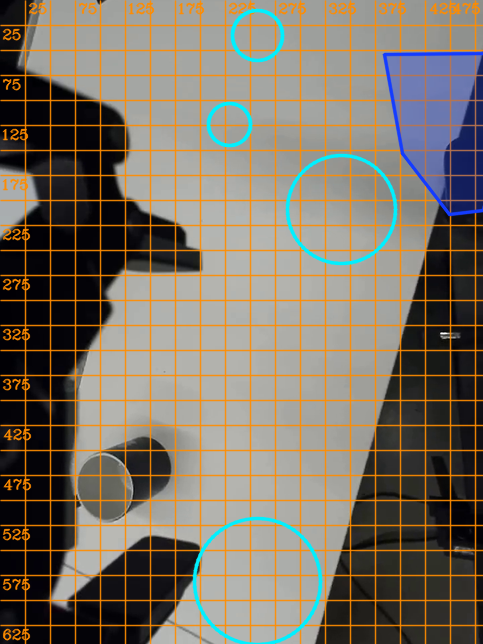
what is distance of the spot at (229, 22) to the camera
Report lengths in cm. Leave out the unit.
68.8
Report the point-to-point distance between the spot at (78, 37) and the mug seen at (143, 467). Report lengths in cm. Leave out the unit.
66.3
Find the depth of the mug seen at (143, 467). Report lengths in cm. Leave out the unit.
63.6
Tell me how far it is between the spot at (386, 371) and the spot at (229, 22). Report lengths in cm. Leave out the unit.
52.8
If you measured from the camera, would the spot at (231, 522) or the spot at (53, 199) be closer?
spot at (53, 199)
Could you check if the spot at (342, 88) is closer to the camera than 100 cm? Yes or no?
yes
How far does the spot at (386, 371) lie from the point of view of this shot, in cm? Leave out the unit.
60.3
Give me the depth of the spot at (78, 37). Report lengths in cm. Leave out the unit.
76.8
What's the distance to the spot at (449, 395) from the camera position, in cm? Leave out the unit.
135.1
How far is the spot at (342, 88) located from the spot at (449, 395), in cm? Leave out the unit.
98.0
